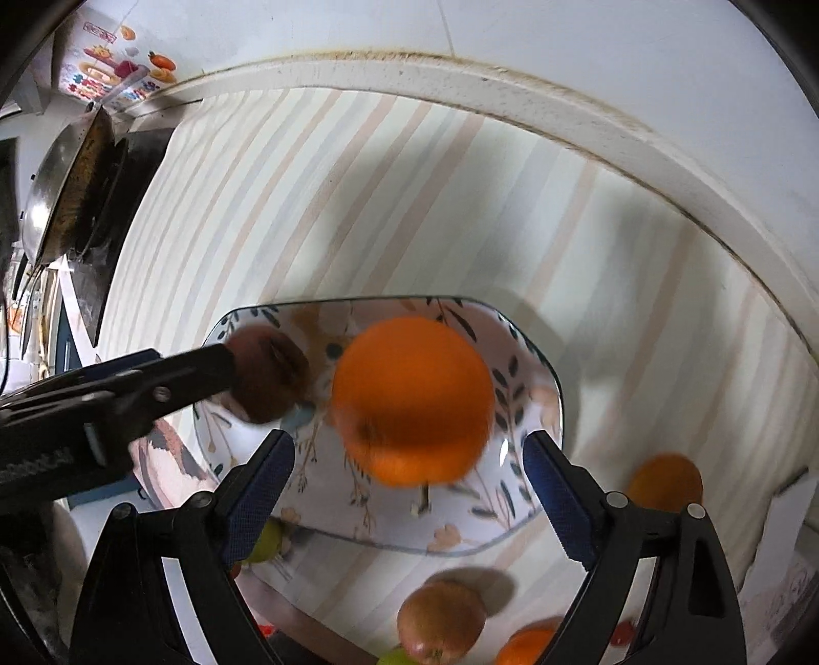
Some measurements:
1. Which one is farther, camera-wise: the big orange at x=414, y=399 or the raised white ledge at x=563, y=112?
raised white ledge
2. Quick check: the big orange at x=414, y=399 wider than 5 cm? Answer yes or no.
Yes
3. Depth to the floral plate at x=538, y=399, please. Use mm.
158
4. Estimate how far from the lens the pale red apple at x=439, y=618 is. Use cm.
14.3
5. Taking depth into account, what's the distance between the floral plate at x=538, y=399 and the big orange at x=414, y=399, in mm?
81
